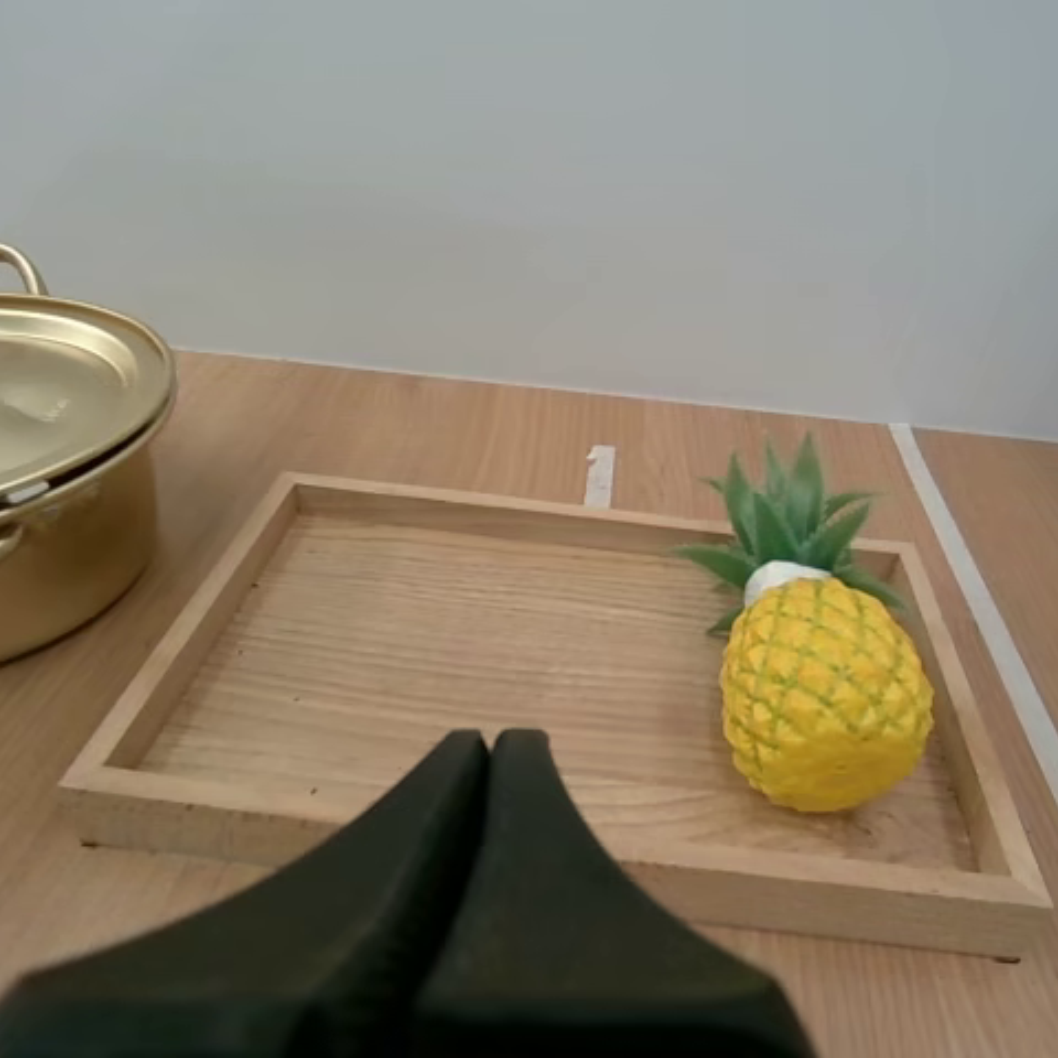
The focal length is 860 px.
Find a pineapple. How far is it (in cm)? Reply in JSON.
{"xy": [823, 684], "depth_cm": 22.2}
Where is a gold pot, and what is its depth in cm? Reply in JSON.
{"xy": [25, 402], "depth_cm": 28.7}
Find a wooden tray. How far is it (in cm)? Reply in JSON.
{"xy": [373, 618], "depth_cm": 30.6}
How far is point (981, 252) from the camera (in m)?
0.42
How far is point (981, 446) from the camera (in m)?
0.47
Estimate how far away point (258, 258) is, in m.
0.45
